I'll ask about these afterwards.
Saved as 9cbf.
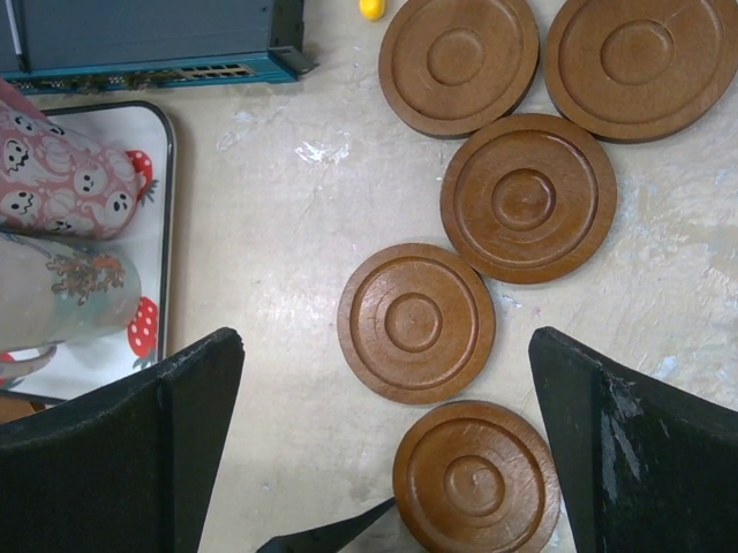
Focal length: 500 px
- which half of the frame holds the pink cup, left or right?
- left
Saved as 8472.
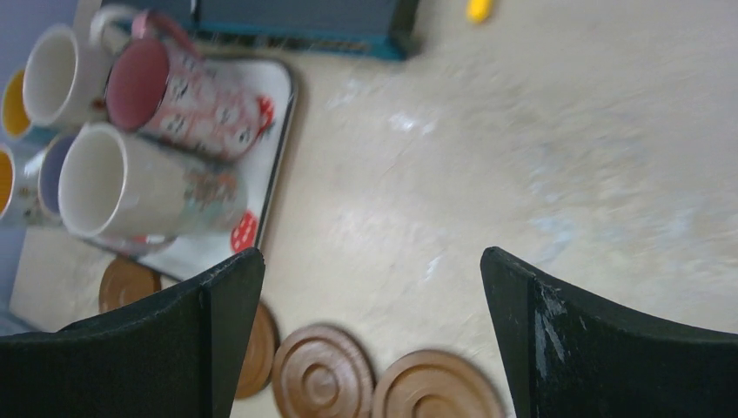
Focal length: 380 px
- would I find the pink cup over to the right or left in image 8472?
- left
